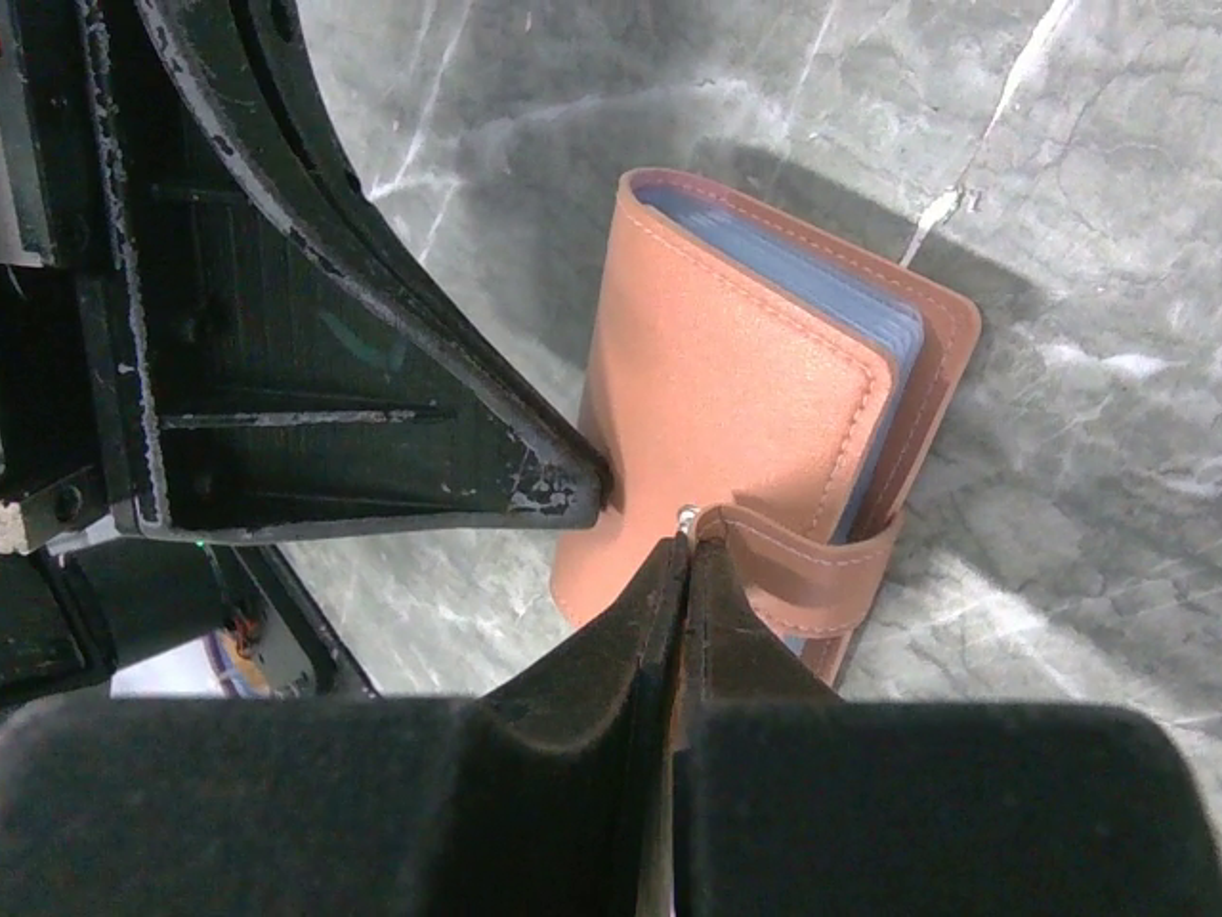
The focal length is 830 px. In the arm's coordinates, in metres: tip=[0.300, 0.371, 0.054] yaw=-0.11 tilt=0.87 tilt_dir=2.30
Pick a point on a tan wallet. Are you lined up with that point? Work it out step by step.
Tan wallet: at (745, 390)
Going straight down, the gripper lands at: (817, 498)
Error right in the picture ~ 0.003 m
Error up in the picture ~ 0.029 m
Picture right, in the arm's axes = (cos(yaw), sin(yaw)) = (cos(-0.11), sin(-0.11)) = (0.994, -0.110)
Picture up, in the arm's axes = (-sin(yaw), cos(yaw)) = (0.110, 0.994)
Move = error right * picture right + error up * picture up = 0.003 * (0.994, -0.110) + 0.029 * (0.110, 0.994) = (0.006, 0.028) m
Target = tip + move = (0.300, 0.371) + (0.006, 0.028) = (0.306, 0.399) m
Distance to move = sqrt(0.006**2 + 0.028**2) = 0.029 m
Lined up (within 0.02 m)? 0.029 >= 0.02, so no
